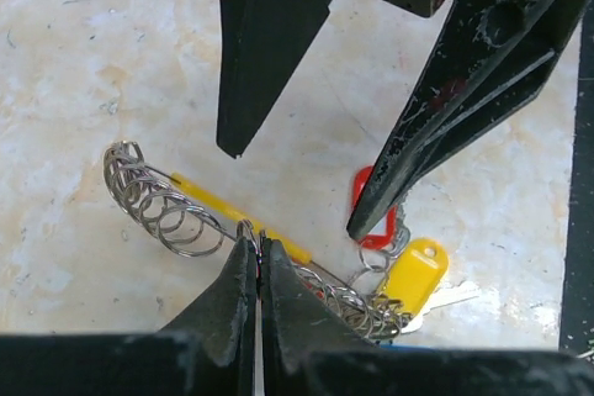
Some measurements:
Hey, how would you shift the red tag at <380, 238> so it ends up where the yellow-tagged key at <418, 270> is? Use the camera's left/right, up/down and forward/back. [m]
0.016 m right; 0.015 m down; 0.012 m back
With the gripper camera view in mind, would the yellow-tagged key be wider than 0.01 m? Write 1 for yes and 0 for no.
1
